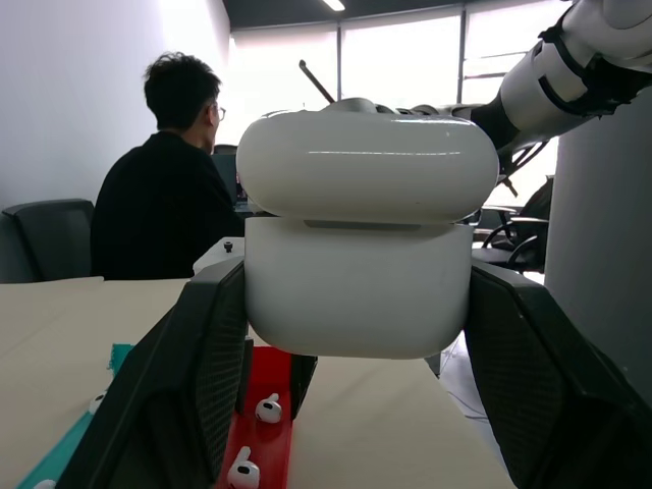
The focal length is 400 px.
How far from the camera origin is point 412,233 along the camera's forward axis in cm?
8.4

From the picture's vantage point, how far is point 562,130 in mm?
335

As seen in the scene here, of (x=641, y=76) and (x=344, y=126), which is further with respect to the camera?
(x=641, y=76)

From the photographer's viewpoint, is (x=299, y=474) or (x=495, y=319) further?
(x=299, y=474)

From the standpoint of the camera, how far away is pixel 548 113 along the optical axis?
321mm

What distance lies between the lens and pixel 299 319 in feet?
0.285

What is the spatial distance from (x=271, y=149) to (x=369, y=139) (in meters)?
0.019

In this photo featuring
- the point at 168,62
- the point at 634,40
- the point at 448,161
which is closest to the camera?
the point at 448,161

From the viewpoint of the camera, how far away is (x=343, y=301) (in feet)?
0.280

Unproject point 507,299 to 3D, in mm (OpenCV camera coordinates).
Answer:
(34, 10, 75)

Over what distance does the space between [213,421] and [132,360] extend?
1.7 centimetres

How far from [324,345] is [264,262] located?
0.023 meters

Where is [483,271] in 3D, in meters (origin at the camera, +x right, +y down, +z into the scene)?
(0.035, 0.005, 0.088)

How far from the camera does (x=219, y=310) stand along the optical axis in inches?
2.85

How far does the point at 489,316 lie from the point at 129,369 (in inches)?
2.63

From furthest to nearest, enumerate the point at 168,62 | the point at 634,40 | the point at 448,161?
1. the point at 168,62
2. the point at 634,40
3. the point at 448,161

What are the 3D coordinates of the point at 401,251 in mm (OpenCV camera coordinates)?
(16, 1, 84)

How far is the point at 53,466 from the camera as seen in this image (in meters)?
0.281

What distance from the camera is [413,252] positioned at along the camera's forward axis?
84 millimetres

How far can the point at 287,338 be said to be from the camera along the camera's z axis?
8.9 centimetres

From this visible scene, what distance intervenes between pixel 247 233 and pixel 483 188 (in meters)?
0.051

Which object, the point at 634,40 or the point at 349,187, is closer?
the point at 349,187

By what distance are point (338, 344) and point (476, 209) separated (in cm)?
4.1
